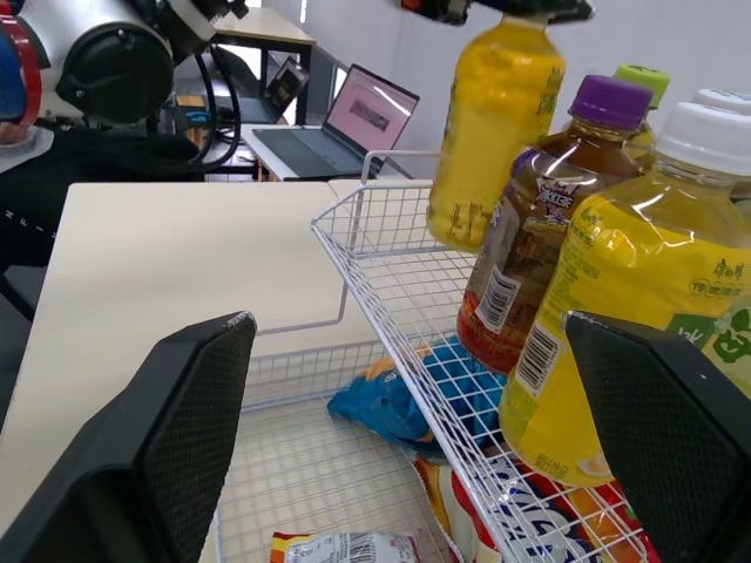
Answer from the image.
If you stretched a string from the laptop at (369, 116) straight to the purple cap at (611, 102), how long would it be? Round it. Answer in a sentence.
In the real scene, the laptop at (369, 116) and the purple cap at (611, 102) are separated by 108 centimetres, point to point.
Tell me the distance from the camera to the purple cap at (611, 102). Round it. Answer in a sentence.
From the lens, the purple cap at (611, 102) is about 19 centimetres away.
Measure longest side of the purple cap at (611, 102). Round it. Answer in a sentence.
The overall length of the purple cap at (611, 102) works out to 3 centimetres.
